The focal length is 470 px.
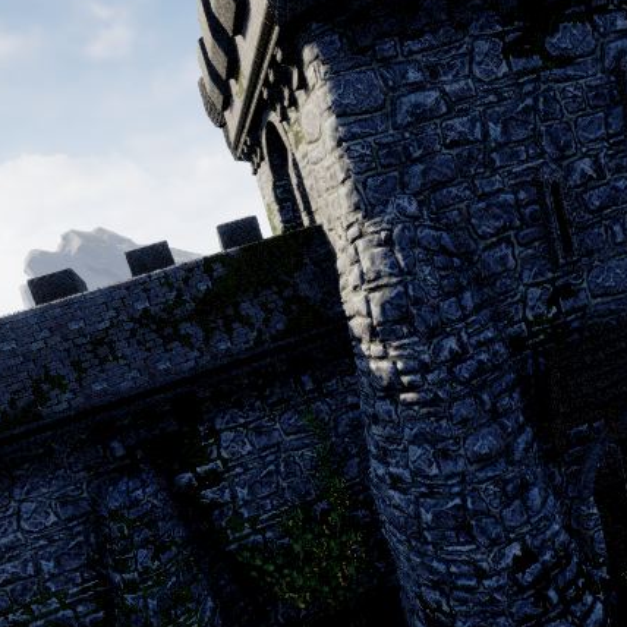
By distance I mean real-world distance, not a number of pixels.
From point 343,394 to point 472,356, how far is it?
4.27 m

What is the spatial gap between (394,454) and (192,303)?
5.65 m

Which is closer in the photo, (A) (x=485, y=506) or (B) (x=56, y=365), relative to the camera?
(A) (x=485, y=506)

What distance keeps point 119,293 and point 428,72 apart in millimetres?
7908

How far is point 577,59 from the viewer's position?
990 centimetres

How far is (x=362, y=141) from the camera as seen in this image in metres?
8.96

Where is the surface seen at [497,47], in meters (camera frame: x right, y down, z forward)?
(3.55, -5.15, 9.47)

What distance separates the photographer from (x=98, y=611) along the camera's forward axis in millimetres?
11373

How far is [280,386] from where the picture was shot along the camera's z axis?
39.1 feet

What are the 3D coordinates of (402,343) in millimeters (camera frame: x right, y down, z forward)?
(1660, 577, 8943)

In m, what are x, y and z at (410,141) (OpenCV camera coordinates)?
(1.84, -3.28, 9.19)

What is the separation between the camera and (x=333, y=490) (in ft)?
40.8

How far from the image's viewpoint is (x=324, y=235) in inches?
456

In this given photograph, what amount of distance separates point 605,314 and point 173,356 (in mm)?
9700

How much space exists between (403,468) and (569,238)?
585 cm

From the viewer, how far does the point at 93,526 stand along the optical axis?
36.8 ft

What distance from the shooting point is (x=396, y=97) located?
29.7 feet

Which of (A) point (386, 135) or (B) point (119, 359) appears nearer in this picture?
(A) point (386, 135)

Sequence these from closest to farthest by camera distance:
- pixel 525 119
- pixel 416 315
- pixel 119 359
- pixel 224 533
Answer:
pixel 416 315 → pixel 525 119 → pixel 119 359 → pixel 224 533

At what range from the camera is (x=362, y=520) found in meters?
12.9

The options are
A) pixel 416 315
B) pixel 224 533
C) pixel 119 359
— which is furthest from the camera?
pixel 224 533

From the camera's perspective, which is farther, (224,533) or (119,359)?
(224,533)

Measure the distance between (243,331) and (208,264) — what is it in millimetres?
1805
